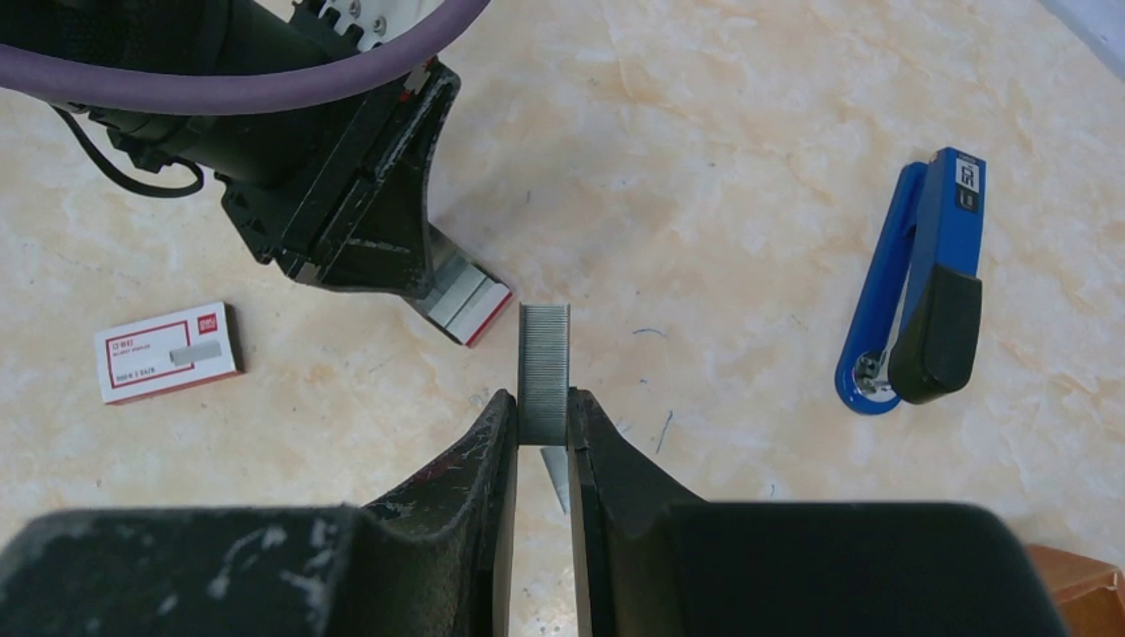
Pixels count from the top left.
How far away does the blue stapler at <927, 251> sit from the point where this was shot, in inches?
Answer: 11.4in.
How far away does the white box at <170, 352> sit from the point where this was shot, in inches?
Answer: 11.8in.
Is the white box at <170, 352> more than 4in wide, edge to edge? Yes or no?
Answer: No.
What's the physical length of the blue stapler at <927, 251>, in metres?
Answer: 0.145m.
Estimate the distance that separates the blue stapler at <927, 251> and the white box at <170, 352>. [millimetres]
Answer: 395mm.
